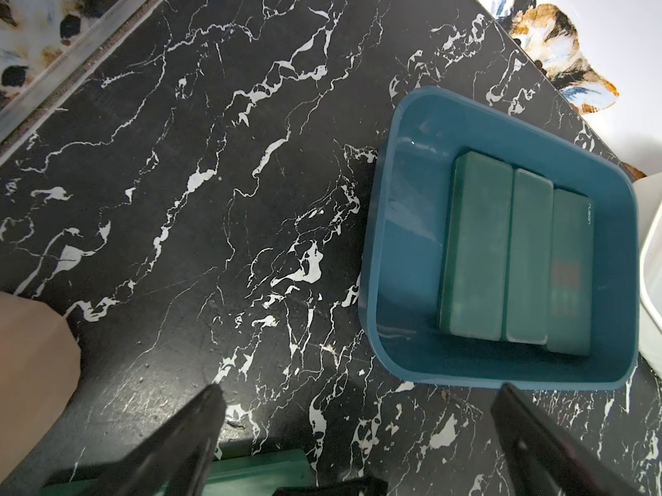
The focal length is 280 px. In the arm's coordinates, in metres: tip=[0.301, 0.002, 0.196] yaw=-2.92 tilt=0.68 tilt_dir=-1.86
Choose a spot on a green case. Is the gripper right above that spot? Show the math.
Green case: at (476, 245)
Going straight down, the gripper lands at: (291, 318)
Gap right in the picture ≈ 0.195 m
Gap up in the picture ≈ 0.070 m
Picture right, in the arm's axes = (cos(yaw), sin(yaw)) = (cos(-2.92), sin(-2.92)) = (-0.976, -0.220)
Picture up, in the arm's axes = (-sin(yaw), cos(yaw)) = (0.220, -0.976)
Move = gap right × picture right + gap up × picture up = 0.195 × (-0.976, -0.220) + 0.070 × (0.220, -0.976) = (-0.175, -0.111) m
Target = tip + move = (0.301, 0.002) + (-0.175, -0.111) = (0.126, -0.109) m
Length of the move = √((-0.175)² + (-0.111)²) = 0.207 m
Lined up (within 0.02 m)? 0.207 ≥ 0.02, so no
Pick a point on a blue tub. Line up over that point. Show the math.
Blue tub: at (440, 126)
Going straight down, the gripper lands at: (291, 318)
Gap right in the picture ≈ 0.146 m
Gap up in the picture ≈ 0.187 m
Picture right, in the arm's axes = (cos(yaw), sin(yaw)) = (cos(-2.92), sin(-2.92)) = (-0.976, -0.220)
Picture up, in the arm's axes = (-sin(yaw), cos(yaw)) = (0.220, -0.976)
Move = gap right × picture right + gap up × picture up = 0.146 × (-0.976, -0.220) + 0.187 × (0.220, -0.976) = (-0.101, -0.215) m
Target = tip + move = (0.301, 0.002) + (-0.101, -0.215) = (0.200, -0.213) m
Length of the move = √((-0.101)² + (-0.215)²) = 0.238 m
Already lined up (within 0.02 m)? 0.238 ≥ 0.02, so no
